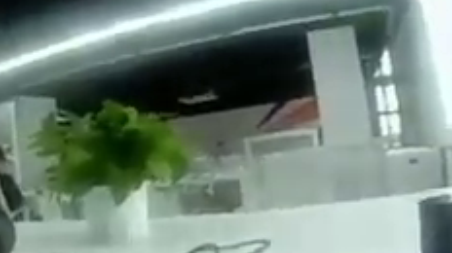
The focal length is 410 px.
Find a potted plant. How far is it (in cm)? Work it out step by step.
Pixel: (113, 150)
Edge pixels: (74, 195), (163, 120)
Span in the image = √((163 - 74)² + (195 - 120)²) = 116 px
Actual span ≈ 25.3 cm
Depth = focal length × actual span / span in the image = 410 × 25.3 / 116 = 89.4 cm
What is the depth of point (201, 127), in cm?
486.4
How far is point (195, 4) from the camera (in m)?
3.762
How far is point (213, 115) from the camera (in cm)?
484.9
